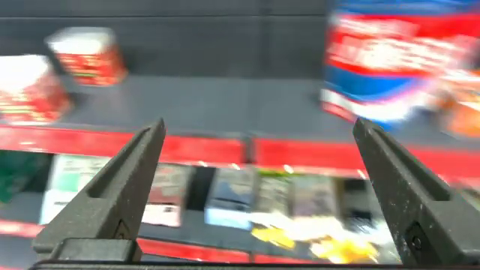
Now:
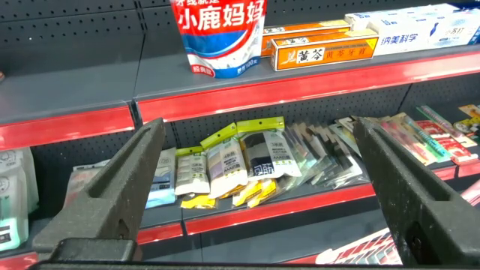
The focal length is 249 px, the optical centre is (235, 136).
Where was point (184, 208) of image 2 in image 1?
[257, 238]
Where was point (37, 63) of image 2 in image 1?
[152, 63]
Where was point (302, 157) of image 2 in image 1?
hidden
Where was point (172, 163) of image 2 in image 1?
[253, 183]
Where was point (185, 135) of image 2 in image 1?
hidden
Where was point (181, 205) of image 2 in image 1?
[253, 233]
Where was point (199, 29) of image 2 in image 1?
[359, 65]
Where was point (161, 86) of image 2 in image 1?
[283, 123]
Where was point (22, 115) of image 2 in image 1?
[132, 126]
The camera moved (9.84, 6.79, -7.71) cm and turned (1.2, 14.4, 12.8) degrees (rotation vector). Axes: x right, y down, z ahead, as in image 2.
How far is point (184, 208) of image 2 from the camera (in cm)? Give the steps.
Match in image 1: (257, 238)
Lens distortion: small
Without the rotation = (257, 238) rotated by (-1.2, -14.4, -12.8) degrees = (217, 243)
Shift in y = 243 - 208 = 35 px
Pixels from centre = 243 - 136 = 107 px
Depth = (focal length · move down - pixels from centre · move ahead) / shift = (249 · 6.79 - 107 · (-7.71)) / 35 = (1690.71 - (-824.97)) / 35 = 2515.68 / 35 = 71.9 cm
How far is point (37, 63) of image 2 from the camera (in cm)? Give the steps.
Match in image 1: (152, 63)
Lens distortion: small
Without the rotation = (152, 63) rotated by (-1.2, -14.4, -12.8) degrees = (59, 89)
Shift in y = 89 - 63 = 26 px
Pixels from centre = 89 - 136 = -47 px
Depth = (focal length · move down - pixels from centre · move ahead) / shift = (249 · 6.79 - (-47) · (-7.71)) / 26 = (1690.71 - 362.37) / 26 = 1328.34 / 26 = 51.1 cm
